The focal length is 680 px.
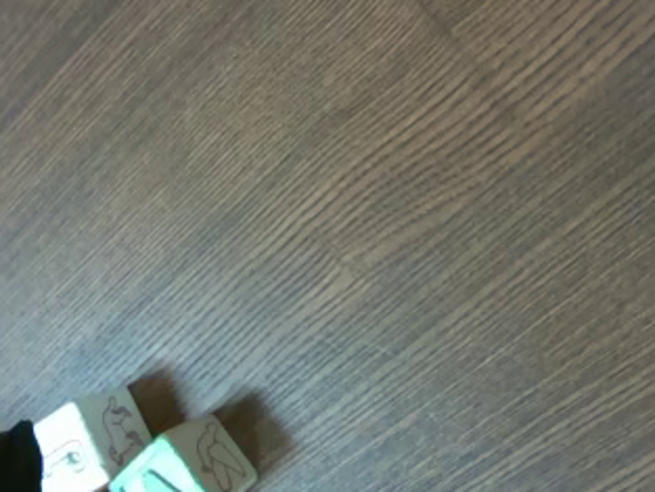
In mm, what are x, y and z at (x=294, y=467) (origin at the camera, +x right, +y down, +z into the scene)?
(-11, 76, 238)

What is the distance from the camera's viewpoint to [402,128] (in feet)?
0.73

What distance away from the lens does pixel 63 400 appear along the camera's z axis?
10.82 inches

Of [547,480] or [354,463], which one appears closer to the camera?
[547,480]

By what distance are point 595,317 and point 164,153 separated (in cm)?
16.3

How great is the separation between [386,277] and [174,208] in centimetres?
8.5

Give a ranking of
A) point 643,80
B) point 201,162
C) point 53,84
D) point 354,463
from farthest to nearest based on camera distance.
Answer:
point 53,84
point 201,162
point 354,463
point 643,80

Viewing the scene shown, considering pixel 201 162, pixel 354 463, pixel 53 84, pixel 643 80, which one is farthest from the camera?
pixel 53 84

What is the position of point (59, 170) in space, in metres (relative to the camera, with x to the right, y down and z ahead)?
(-0.106, -0.030, 0.276)

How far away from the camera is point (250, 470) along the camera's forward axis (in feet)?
0.79

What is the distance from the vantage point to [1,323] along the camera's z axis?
11.28 inches

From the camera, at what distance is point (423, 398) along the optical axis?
0.22 meters

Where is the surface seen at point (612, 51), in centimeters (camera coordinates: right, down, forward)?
(8.7, -5.9, 19.9)

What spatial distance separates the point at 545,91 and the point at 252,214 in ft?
0.35

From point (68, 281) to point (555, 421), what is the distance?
189 millimetres

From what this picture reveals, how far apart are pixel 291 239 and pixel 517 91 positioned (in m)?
0.09

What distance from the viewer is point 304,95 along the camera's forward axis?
9.31 inches

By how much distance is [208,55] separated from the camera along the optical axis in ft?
0.82

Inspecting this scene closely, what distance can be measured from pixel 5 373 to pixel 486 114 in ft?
0.71

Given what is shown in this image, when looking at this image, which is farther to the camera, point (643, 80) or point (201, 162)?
point (201, 162)

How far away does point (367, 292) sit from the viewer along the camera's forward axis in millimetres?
228

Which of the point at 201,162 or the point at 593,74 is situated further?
the point at 201,162

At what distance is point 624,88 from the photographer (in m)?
0.20
